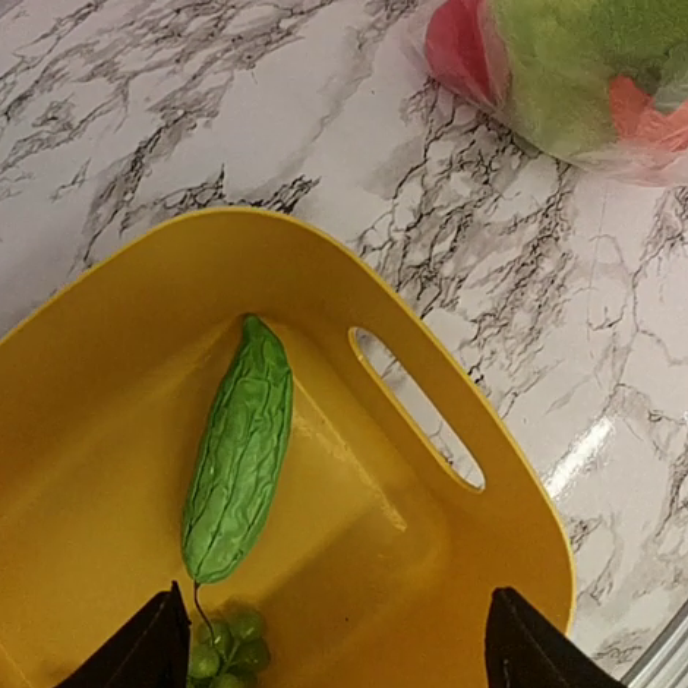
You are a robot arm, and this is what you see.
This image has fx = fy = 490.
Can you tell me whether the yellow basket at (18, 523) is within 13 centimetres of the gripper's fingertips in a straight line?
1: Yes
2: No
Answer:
2
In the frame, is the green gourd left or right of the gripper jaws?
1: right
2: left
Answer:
2
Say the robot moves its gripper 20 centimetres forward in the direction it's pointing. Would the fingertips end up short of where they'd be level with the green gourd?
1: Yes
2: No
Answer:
2
